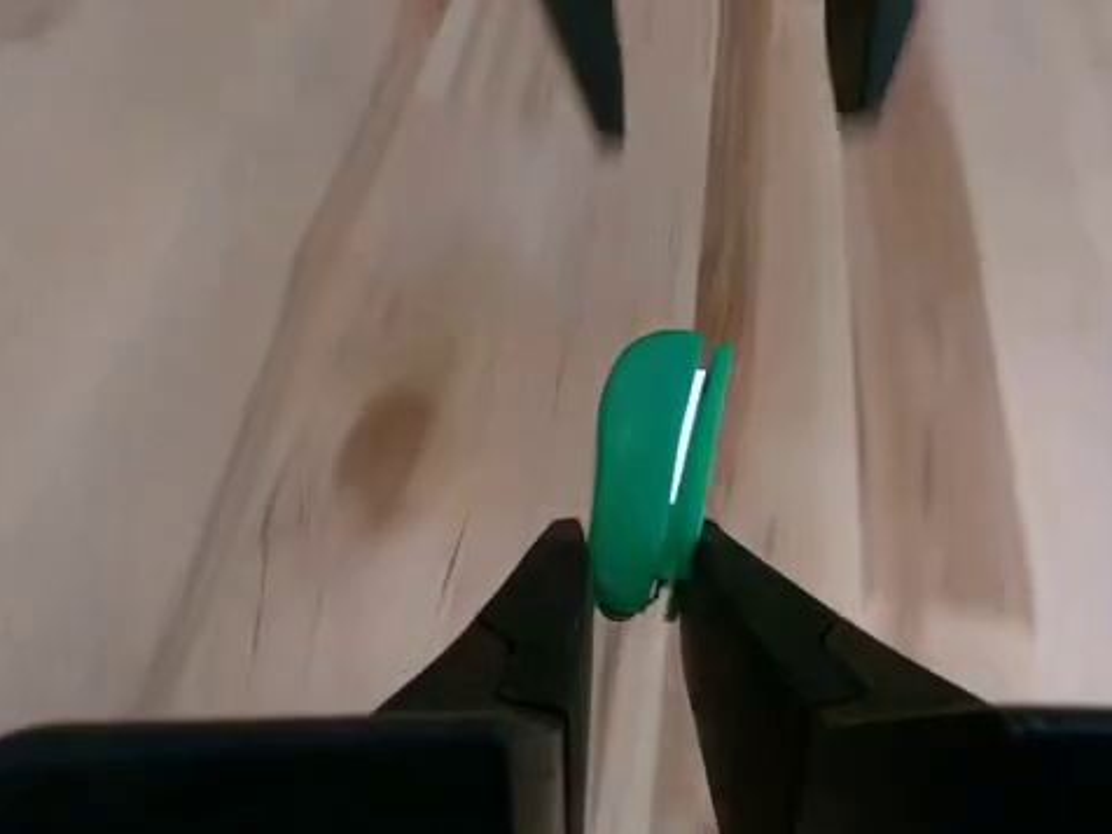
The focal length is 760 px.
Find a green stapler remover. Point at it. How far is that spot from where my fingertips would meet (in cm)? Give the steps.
Where the fingertips would meet: pixel (643, 550), depth ≈ 10.9 cm
Green stapler remover: pixel (650, 468), depth ≈ 9.8 cm
Forward = object depth − fingertip depth = 9.8 − 10.9 = -1.1 cm
Right of the fingertips ≈ 0.0 cm
Down from the fingertips ≈ -1.2 cm
Total distance = √(forward² + right² + down²) = √((-1.1)² + 0.0² + (-1.2)²) = 1.6 cm
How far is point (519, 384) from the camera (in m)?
0.18
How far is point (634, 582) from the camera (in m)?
0.09
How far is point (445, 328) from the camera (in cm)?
18.0
